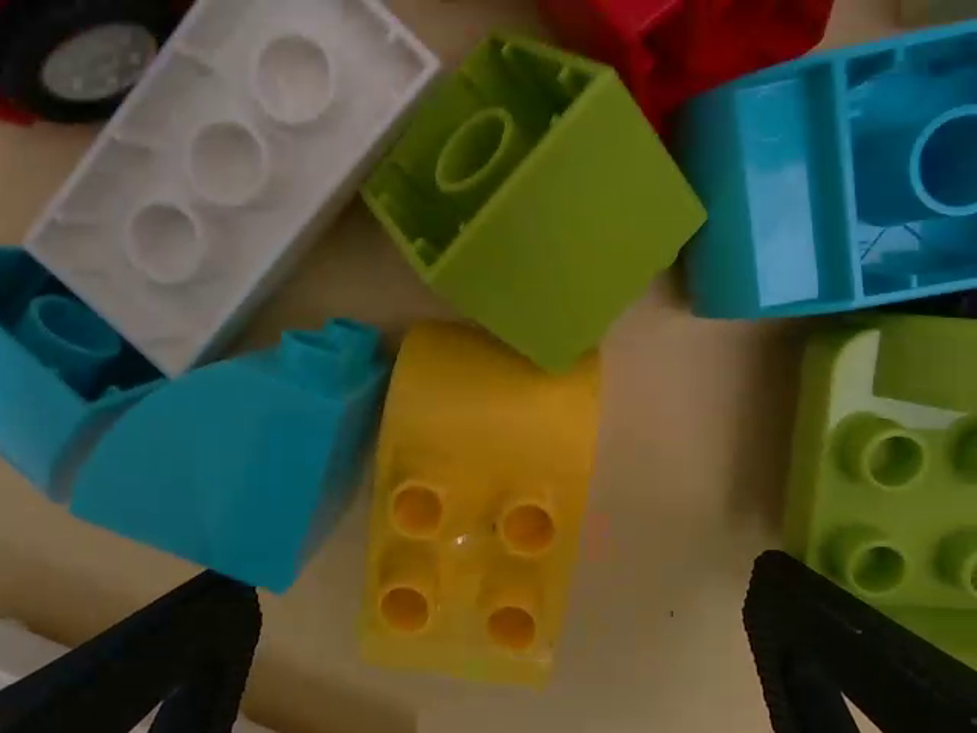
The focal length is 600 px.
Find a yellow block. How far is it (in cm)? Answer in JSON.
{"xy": [478, 489], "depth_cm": 8.8}
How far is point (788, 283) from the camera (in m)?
0.083
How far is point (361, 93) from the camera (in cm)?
8.5
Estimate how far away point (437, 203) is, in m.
0.087
